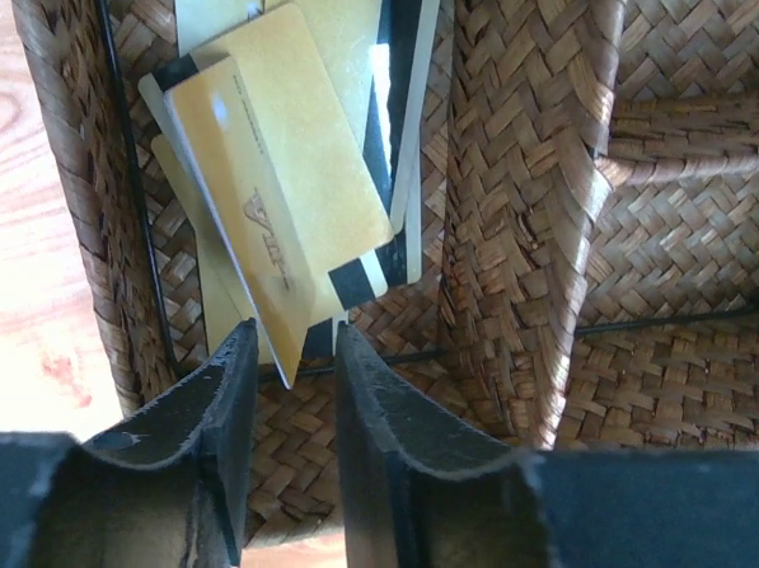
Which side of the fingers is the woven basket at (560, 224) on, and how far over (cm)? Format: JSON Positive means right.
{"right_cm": 6.2}
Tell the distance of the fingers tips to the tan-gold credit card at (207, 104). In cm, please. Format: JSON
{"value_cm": 7.1}
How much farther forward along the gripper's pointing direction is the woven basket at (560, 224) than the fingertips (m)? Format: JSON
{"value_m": 0.009}
